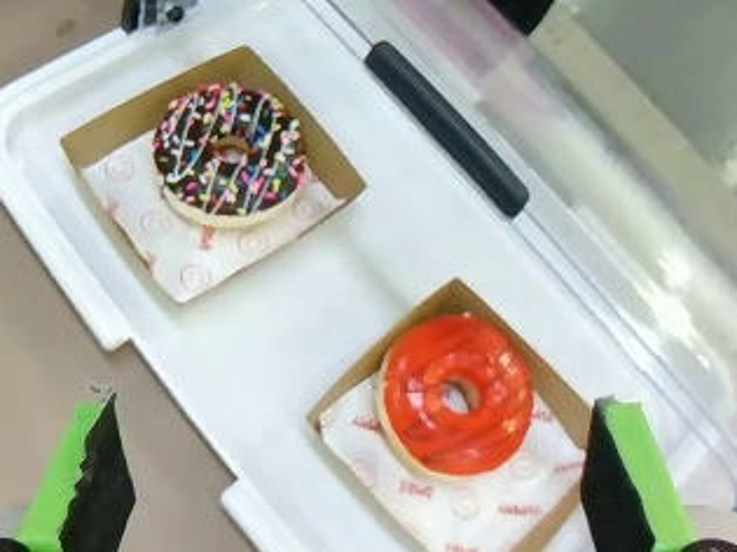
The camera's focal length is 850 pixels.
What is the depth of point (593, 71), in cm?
198.4
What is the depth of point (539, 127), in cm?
35.7
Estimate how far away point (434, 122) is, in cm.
34.6
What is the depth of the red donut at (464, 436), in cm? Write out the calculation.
Physical size ≈ 9.1 cm
Edges: (455, 316), (455, 475)
Apparent size = 475 − 316 = 159 px
Depth = focal length × physical size / apparent size = 850 × 9.1 / 159 = 48.6 cm
